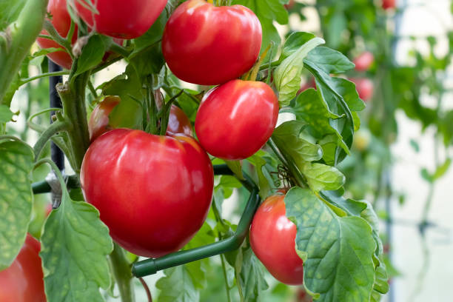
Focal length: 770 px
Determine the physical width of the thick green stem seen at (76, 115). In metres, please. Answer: 0.016 meters
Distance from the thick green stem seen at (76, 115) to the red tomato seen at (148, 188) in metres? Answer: 0.081 meters
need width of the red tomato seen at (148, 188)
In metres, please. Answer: 0.096 meters
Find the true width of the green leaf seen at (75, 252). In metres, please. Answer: 0.048 meters
